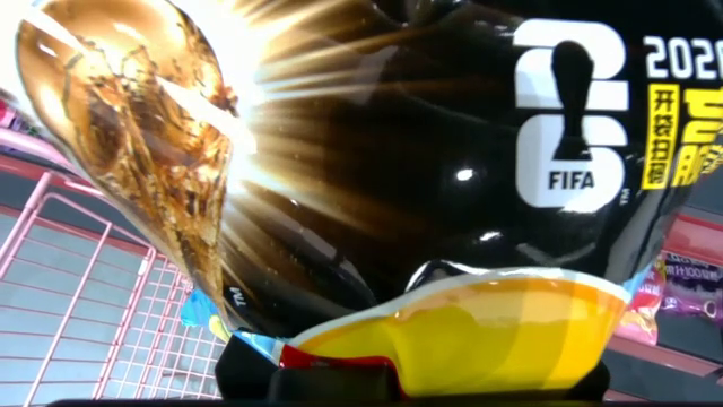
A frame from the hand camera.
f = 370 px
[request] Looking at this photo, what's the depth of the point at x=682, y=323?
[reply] Roughly 70.1 centimetres
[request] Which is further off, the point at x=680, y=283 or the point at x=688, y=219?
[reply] The point at x=680, y=283
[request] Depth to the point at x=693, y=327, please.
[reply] Roughly 69.9 centimetres
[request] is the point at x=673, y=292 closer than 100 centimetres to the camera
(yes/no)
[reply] Yes
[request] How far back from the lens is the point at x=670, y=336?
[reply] Roughly 69.1 centimetres
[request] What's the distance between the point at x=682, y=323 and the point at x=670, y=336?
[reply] Roughly 3.8 centimetres
